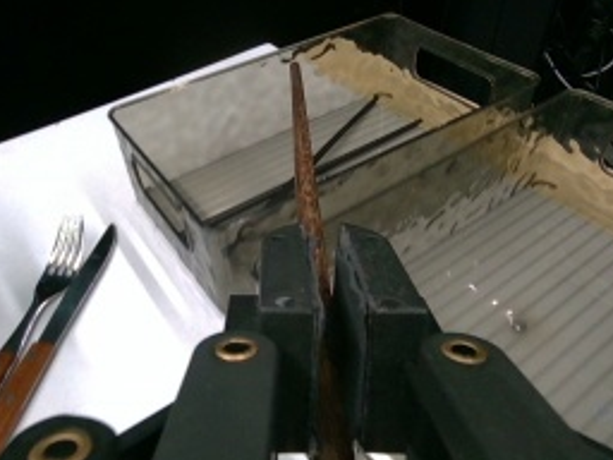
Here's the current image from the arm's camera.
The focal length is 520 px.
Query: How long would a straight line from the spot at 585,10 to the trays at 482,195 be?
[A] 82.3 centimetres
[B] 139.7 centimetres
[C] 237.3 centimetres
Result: [B]
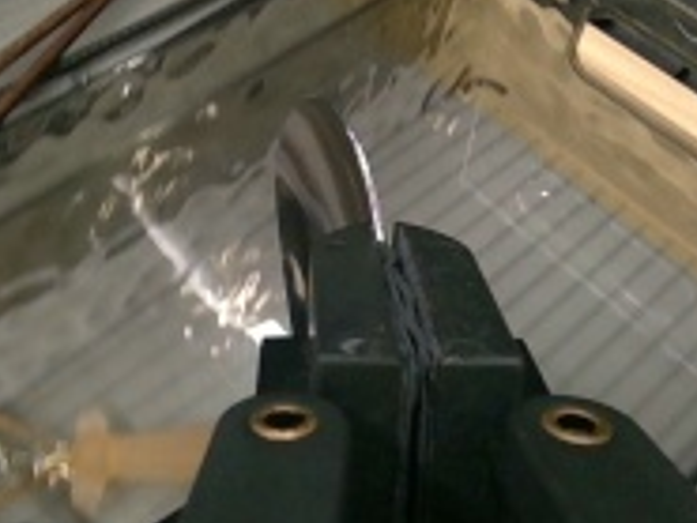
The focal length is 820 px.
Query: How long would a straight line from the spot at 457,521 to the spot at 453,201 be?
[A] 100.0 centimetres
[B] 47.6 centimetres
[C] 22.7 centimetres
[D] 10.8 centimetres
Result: [C]
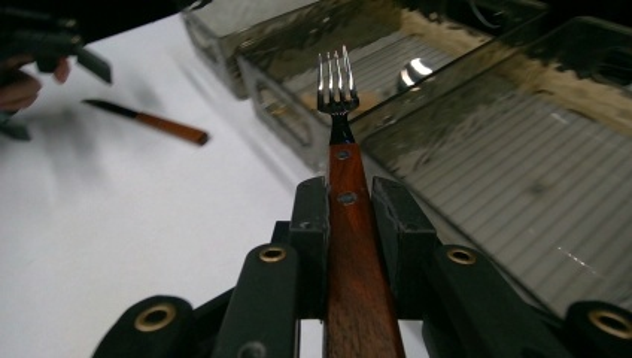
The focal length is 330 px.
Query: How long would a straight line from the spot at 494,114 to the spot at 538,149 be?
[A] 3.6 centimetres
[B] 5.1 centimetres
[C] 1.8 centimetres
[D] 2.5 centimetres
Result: [B]
